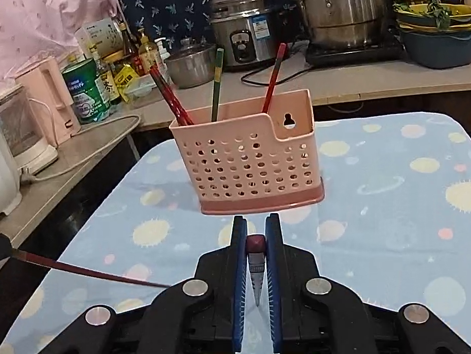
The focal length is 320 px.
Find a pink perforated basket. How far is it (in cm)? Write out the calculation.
Pixel: (249, 161)
Edge pixels: (186, 168), (315, 145)
Span in pixels = sqrt((315 - 186)**2 + (168 - 145)**2) = 131 px
Actual span ~ 17.9 cm
Depth = focal length * actual span / span in pixels = 320 * 17.9 / 131 = 43.7 cm
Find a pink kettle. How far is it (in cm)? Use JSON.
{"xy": [44, 104], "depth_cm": 67.8}
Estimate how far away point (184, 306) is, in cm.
6.6
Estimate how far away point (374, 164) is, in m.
0.472
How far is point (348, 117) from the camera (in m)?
0.683
